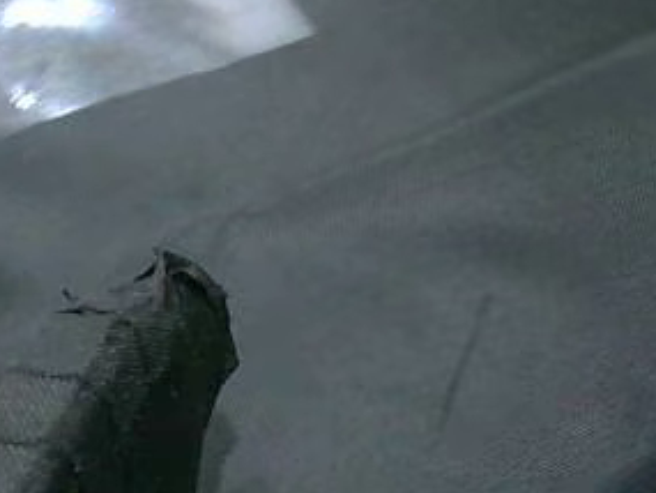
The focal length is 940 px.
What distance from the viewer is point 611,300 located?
5.64 inches

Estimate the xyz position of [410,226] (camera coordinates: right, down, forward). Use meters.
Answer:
(0.014, -0.003, 0.154)

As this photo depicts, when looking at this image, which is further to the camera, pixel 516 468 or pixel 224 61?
pixel 224 61

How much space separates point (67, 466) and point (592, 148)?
118 millimetres

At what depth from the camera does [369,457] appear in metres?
0.13

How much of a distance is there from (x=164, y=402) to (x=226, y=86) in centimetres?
9.9

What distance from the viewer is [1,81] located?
0.18 meters

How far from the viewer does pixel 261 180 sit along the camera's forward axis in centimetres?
16.3

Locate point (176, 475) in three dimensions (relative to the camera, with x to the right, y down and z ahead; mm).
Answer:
(-14, 22, 94)

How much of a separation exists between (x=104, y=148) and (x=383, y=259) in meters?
0.05

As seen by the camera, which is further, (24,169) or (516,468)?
(24,169)

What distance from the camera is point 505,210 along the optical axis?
0.15 meters

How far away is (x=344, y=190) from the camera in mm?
160

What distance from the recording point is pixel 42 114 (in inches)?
6.88

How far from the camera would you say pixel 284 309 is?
0.14m

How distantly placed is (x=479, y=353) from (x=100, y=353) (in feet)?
0.23

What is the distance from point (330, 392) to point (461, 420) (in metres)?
0.02

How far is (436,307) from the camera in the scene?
0.471 feet

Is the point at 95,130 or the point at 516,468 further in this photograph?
the point at 95,130

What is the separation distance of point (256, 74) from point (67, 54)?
36mm

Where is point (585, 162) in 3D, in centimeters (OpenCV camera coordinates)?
(4.6, -1.5, 16.2)
